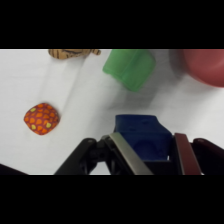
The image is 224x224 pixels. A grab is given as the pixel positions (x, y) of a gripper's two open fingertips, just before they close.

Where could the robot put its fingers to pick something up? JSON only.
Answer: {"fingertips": [[29, 103], [57, 131]]}

